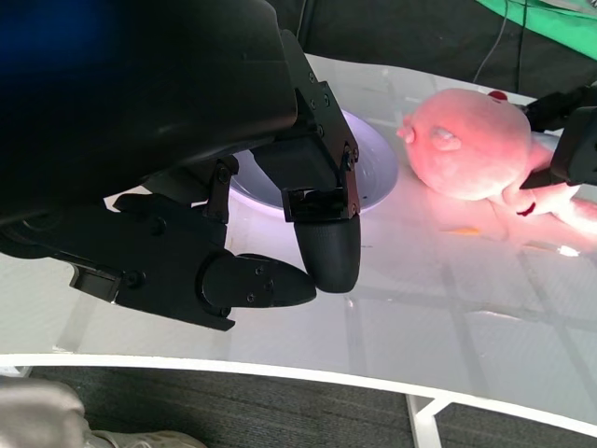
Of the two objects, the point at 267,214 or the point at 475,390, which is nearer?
the point at 475,390

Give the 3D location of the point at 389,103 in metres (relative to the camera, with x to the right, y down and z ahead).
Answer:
(0.121, -0.171, 0.521)

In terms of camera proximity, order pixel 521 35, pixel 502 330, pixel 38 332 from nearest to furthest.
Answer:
pixel 38 332
pixel 502 330
pixel 521 35

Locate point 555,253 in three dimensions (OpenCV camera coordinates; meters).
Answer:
(0.253, 0.030, 0.369)

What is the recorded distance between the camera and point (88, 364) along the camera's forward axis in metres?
0.208

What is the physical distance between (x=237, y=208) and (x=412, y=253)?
0.156 metres

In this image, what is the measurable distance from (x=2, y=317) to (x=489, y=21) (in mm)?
1014

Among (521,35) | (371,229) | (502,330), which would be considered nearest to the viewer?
(502,330)

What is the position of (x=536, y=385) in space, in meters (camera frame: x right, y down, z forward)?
(0.164, 0.113, 0.257)

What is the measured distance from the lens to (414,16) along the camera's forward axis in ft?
2.857

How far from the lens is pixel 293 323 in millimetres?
249

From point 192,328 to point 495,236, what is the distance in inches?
11.75

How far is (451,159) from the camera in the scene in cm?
33.9

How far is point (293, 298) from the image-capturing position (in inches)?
5.13

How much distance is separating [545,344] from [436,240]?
0.385 feet

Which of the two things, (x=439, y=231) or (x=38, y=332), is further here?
(x=439, y=231)

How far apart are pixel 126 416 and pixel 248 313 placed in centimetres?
71.0

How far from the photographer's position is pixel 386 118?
0.489m

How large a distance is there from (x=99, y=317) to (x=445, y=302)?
0.806ft

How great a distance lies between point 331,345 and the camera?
9.60 inches

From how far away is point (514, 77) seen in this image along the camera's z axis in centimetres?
90.1

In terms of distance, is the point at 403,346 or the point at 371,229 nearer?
the point at 403,346

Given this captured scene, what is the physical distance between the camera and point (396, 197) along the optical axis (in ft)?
1.227
